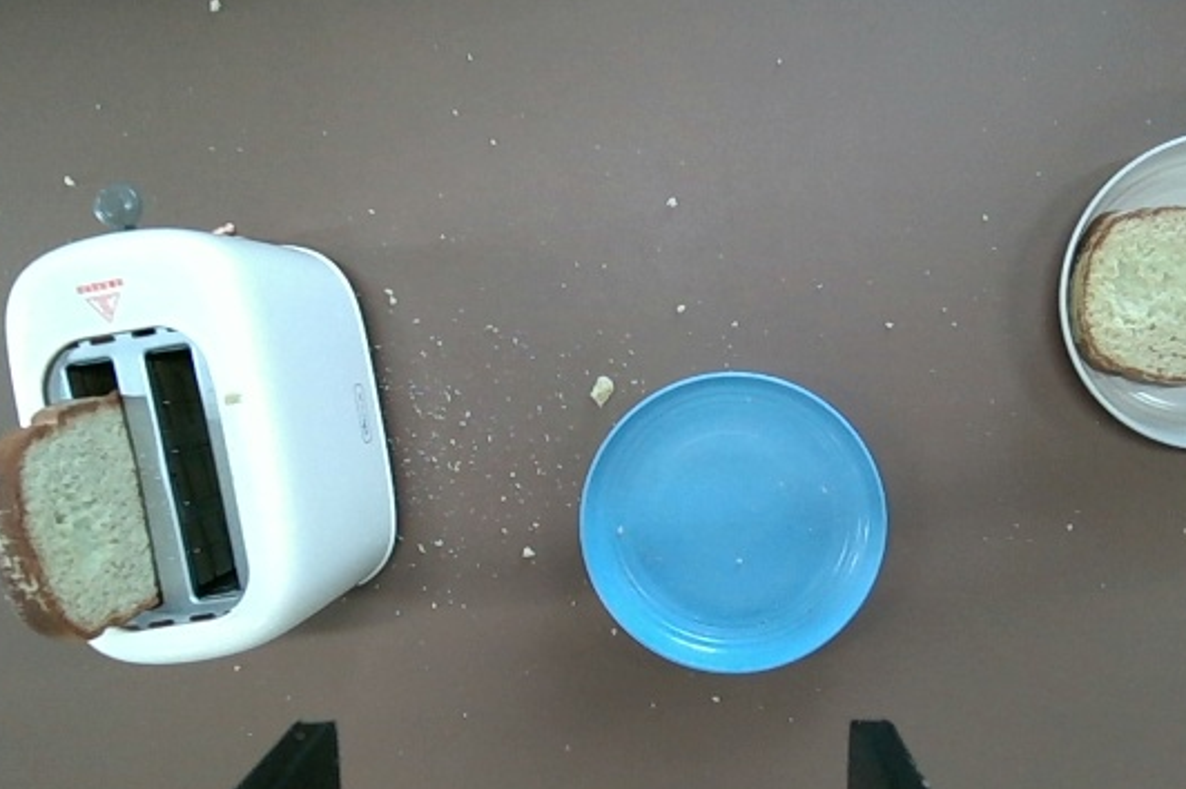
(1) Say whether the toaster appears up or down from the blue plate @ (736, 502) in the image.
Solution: up
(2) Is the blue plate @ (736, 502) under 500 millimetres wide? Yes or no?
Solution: yes
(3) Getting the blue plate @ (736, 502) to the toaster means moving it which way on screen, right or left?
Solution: left
